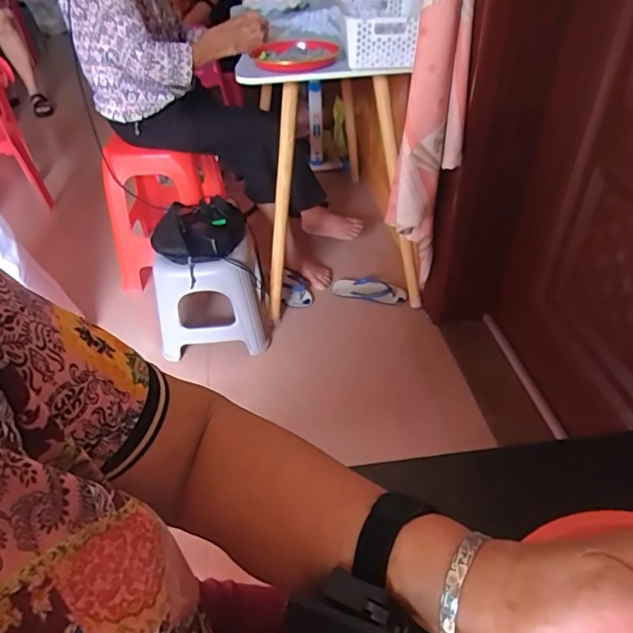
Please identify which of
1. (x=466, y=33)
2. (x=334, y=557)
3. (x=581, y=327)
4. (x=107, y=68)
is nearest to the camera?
(x=334, y=557)

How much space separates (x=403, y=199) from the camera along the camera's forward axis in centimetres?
126.4

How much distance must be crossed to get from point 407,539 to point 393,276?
5.972ft

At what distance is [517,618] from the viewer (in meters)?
0.22

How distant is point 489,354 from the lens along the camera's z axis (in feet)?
5.17

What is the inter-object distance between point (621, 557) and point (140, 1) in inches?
58.76

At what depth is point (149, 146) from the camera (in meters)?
1.48

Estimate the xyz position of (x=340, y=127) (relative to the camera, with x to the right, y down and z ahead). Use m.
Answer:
(0.112, -0.876, 2.393)

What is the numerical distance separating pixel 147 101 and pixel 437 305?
42.73 inches

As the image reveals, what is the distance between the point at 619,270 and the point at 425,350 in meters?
0.63

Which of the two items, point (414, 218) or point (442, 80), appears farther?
point (414, 218)

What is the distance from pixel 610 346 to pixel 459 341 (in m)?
0.59

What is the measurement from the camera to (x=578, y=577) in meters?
0.21

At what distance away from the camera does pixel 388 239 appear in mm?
2088

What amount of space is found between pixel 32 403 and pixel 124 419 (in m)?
0.06

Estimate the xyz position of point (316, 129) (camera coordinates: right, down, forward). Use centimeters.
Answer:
(0.2, -83.2, 230.3)

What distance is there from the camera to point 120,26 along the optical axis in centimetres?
120.1

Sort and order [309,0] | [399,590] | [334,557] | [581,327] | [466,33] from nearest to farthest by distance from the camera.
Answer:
[399,590] → [334,557] → [466,33] → [581,327] → [309,0]

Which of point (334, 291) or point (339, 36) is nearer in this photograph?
point (339, 36)

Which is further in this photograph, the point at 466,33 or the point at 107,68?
the point at 107,68

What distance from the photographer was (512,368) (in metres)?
1.50

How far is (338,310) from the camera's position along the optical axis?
171.1 centimetres

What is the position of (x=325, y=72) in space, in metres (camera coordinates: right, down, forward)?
(0.022, -0.581, 1.229)
